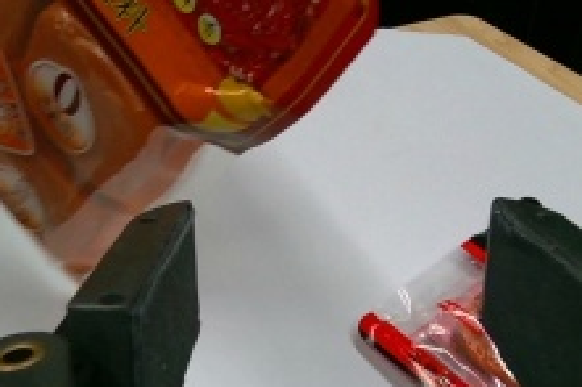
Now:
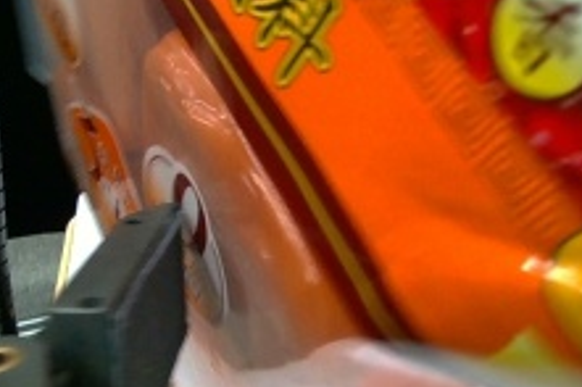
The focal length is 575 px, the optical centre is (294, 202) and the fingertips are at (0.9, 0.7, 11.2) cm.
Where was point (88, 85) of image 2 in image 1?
out of view
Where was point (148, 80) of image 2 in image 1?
[42, 25]
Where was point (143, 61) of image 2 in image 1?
[38, 15]
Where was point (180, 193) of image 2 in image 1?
[60, 85]
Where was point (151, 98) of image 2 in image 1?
[43, 35]
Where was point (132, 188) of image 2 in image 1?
[13, 84]
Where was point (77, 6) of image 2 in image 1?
out of view
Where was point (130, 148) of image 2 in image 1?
[13, 61]
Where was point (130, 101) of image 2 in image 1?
[18, 35]
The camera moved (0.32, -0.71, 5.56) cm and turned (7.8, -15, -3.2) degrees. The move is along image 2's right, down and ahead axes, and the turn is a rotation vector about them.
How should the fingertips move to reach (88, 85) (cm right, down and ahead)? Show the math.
Same point in image 1: out of view, so can't triangulate
Estimated depth ≈ 13.4 cm
Right of the camera = (x - centre x) × depth / focal length = (88 - 294) × 13.4 / 575 = -4.8 cm
Down from the camera = (y - centre y) × depth / focal length = (85 - 202) × 13.4 / 575 = -2.7 cm
Offset = (right, down, depth) - fingertips = (-4.8, -2.7, 13.4) - (0.9, 0.7, 11.2) = (-5.7, -3.4, 2.2) cm
Between the fingers? no
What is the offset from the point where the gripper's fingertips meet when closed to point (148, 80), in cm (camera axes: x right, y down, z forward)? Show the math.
Same point in image 1: (42, 25)
Lens distortion: small
Without the rotation = (42, 25) rotated by (-7.8, 15, 3.2) degrees = (218, 109)
Shift in x = 218 - 148 = 70 px
Pixels from centre = 218 - 294 = -76 px
Depth = (focal length × move right - pixels from centre × move ahead) / shift = (575 × 0.32 - (-76) × 5.56) / 70 = (184 - (-422.56)) / 70 = 606.56 / 70 = 8.7 cm
Right of the camera = (x - centre x) × depth / focal length = (148 - 294) × 8.7 / 575 = -2.2 cm
Down from the camera = (y - centre y) × depth / focal length = (80 - 202) × 8.7 / 575 = -1.8 cm
Offset = (right, down, depth) - fingertips = (-2.2, -1.8, 8.7) - (0.9, 0.7, 11.2) = (-3.1, -2.5, -2.5) cm
Between the fingers? no
